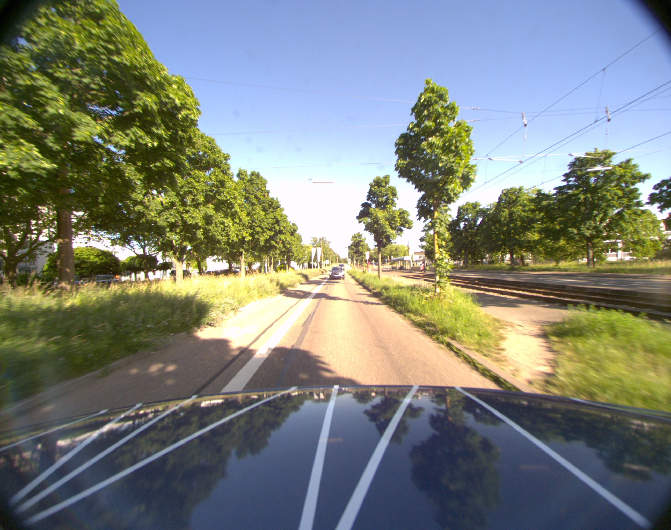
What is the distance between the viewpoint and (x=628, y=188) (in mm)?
24545

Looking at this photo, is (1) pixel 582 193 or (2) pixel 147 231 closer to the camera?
(2) pixel 147 231

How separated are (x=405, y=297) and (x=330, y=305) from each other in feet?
10.4

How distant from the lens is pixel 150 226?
1548 cm

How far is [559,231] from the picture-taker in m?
26.8

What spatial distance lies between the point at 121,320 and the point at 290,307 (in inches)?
223

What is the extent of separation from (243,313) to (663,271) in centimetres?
3487

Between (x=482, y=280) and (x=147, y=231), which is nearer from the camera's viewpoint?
(x=147, y=231)

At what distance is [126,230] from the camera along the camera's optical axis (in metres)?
13.7

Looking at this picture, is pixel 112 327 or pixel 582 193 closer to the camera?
pixel 112 327

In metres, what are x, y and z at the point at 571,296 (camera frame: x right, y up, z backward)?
(11.18, -1.39, -11.22)

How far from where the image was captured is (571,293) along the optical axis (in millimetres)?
11849

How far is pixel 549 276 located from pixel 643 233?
13.4m

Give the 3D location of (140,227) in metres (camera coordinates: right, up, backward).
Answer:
(-11.27, 2.32, -13.54)

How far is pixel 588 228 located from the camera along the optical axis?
25253mm

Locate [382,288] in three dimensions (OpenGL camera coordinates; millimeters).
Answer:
(2345, -1074, -12095)

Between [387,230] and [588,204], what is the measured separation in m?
29.5

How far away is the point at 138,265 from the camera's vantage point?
37132mm

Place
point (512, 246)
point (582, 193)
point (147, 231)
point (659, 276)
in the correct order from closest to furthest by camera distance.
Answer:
point (147, 231)
point (659, 276)
point (582, 193)
point (512, 246)

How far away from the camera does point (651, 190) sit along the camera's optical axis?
61.8ft

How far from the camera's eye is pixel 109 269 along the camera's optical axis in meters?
33.2

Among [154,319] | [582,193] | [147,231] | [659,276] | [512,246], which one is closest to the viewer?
[154,319]

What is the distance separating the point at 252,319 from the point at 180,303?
6.91ft
